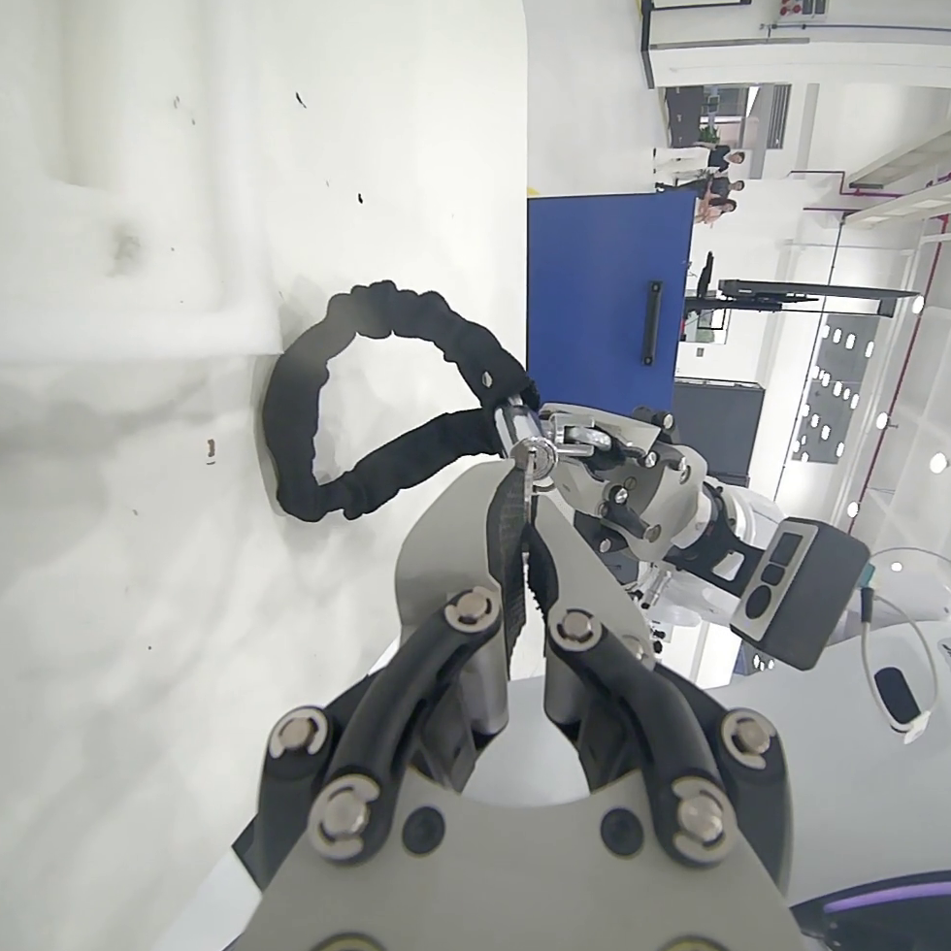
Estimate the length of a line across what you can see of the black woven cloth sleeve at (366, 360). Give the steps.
Real span ≈ 10.9 cm
Edge pixels: (335, 295), (425, 480)
Apparent span = √((425 - 335)² + (480 - 295)²) = 206 px
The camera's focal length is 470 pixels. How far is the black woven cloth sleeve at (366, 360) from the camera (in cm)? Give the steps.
Distance = focal length · real span / apparent span = 470 · 10.9 / 206 = 24.9 cm
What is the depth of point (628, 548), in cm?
28.0
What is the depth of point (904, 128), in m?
4.78
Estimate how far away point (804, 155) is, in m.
5.22
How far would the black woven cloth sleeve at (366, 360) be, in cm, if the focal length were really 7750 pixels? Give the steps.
Distance = focal length · real span / apparent span = 7750 · 10.9 / 206 = 410.1 cm
